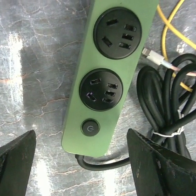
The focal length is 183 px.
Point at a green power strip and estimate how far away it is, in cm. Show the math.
Pixel: (104, 63)
Opposite edges: (77, 65), (130, 81)
Size in pixels = √((130 − 77)² + (81 − 65)²) = 55 px
Real size ≈ 4.7 cm
Distance = focal length × real size ÷ size in pixels = 183 × 4.7 ÷ 55 = 15.6 cm
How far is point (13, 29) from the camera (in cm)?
15.2
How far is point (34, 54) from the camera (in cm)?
16.2
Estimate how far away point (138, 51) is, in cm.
14.4
